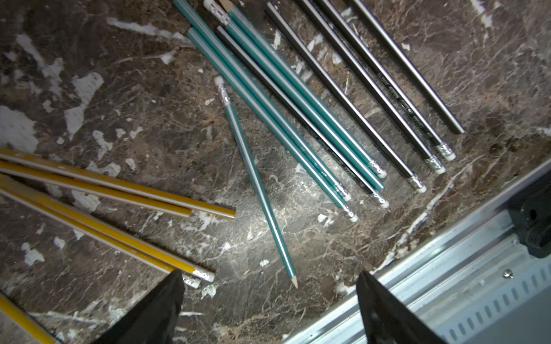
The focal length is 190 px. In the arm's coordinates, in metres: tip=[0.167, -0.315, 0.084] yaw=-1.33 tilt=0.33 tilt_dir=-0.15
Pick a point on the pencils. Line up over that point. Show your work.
Pencils: at (258, 185)
Going straight down, the gripper lands at: (258, 219)
Error right in the image: about 0.000 m
Error up in the image: about 0.030 m
Image right, in the arm's axes = (cos(yaw), sin(yaw)) = (cos(-1.33), sin(-1.33)) = (0.238, -0.971)
Image up, in the arm's axes = (-sin(yaw), cos(yaw)) = (0.971, 0.238)
Move = error right * image right + error up * image up = 0.000 * (0.238, -0.971) + 0.030 * (0.971, 0.238) = (0.029, 0.007) m
Target = tip + move = (0.167, -0.315) + (0.029, 0.007) = (0.196, -0.308) m
Distance to move = sqrt(0.029^2 + 0.007^2) = 0.030 m
Lined up before moving (within 0.02 m)? 0.030 >= 0.02, so no
